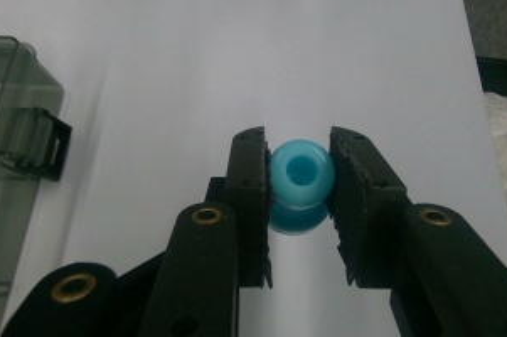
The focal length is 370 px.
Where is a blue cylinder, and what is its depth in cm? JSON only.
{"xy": [302, 164], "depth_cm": 10.0}
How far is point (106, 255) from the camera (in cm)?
16.2
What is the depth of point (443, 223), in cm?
6.8
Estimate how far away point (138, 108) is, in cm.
18.8
